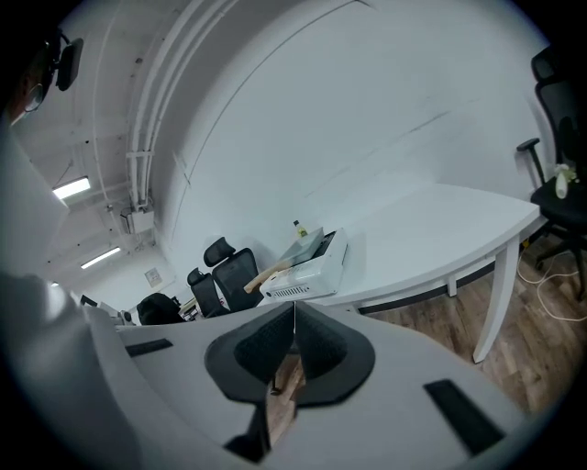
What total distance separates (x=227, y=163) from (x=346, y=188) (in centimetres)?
111.2

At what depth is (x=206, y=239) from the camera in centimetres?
183.6

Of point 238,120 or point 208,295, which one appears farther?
point 208,295

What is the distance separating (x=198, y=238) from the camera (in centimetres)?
197.5

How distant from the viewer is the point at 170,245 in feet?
10.449

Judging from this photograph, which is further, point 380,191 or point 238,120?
point 238,120

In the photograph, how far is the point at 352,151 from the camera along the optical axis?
0.704 meters

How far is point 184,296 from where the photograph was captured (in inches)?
118.18

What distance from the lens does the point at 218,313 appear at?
55.29 inches

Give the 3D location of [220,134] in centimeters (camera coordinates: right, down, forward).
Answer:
(-71.4, -97.7, 108.3)

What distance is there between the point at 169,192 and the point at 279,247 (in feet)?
8.747

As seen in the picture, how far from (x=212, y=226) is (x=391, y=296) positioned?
1.915 m

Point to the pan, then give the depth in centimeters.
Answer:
(311, 247), 46.1 centimeters

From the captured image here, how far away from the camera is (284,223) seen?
1.110 metres

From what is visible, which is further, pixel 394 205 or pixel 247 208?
pixel 247 208

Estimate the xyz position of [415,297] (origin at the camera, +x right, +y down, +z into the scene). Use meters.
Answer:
(0.926, 0.486, 0.787)

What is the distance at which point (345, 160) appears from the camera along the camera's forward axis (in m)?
0.742

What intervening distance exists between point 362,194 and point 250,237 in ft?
3.546
